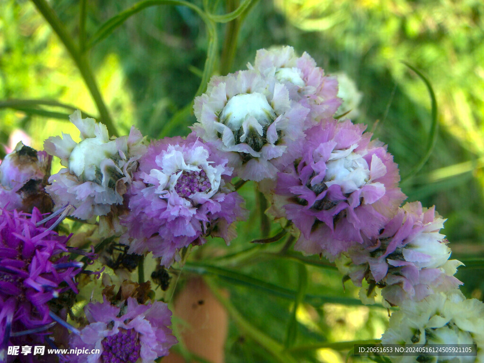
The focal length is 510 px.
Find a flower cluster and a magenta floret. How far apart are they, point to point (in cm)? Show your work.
Flower cluster: pixel (264, 112), depth ~ 7.3 cm
Magenta floret: pixel (179, 198), depth ~ 7.0 cm
Gap in the image plane ~ 1.7 cm
Depth gap = 7.3 - 7.0 = 0.3 cm
Distance = sqrt(gap in the image plane**2 + depth gap**2) = sqrt(1.7**2 + 0.3**2) = 1.7 cm
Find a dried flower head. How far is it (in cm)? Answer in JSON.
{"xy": [93, 168], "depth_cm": 7.2}
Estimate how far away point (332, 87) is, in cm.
8.6
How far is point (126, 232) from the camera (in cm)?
7.5
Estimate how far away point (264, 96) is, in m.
0.074
